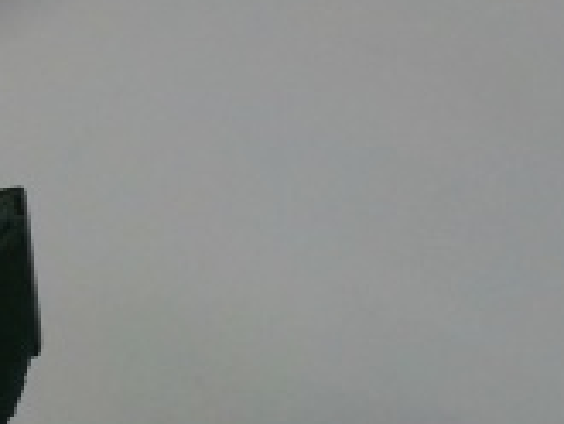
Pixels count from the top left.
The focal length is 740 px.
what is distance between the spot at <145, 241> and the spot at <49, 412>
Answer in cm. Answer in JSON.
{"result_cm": 6.9}

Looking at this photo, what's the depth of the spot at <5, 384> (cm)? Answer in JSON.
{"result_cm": 8.3}

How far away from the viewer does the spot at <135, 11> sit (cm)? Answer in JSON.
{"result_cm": 37.1}

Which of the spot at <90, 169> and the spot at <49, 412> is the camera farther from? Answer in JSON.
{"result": "spot at <90, 169>"}

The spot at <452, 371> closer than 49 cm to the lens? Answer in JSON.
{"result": true}

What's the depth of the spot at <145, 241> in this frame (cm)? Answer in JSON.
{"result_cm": 27.1}

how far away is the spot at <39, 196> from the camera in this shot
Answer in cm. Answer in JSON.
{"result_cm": 28.9}

